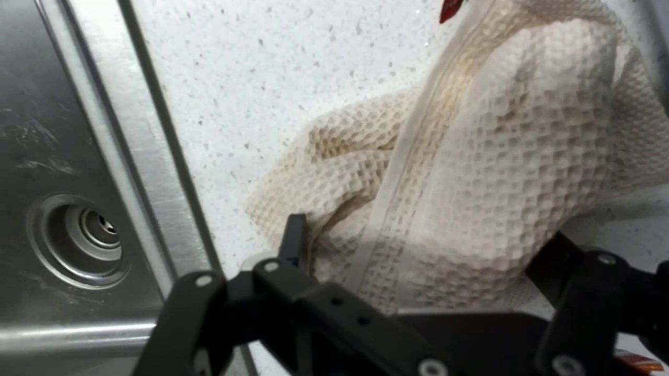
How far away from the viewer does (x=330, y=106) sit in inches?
7.62

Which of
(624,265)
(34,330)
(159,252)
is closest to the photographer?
(624,265)

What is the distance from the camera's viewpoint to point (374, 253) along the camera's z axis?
0.16 m

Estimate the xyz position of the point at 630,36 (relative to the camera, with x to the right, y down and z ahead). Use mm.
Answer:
(129, -65, 168)

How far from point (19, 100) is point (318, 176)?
350 mm

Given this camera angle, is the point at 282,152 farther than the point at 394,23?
Yes

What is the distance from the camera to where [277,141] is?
0.669ft

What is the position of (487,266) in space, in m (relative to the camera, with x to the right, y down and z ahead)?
(0.050, 0.028, 0.129)

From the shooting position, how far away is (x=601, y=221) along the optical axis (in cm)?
20.2

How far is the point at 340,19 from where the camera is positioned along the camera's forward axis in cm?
17.8

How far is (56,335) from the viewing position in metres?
0.43

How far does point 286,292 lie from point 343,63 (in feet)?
0.40

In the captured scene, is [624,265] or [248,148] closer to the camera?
[624,265]

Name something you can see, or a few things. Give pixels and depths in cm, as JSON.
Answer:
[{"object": "bunched cloth", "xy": [496, 157], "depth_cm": 12.4}]

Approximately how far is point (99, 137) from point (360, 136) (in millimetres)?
151

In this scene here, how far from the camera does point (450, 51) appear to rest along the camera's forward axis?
0.490ft

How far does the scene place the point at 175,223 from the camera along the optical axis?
0.743 ft

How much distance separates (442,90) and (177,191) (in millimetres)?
154
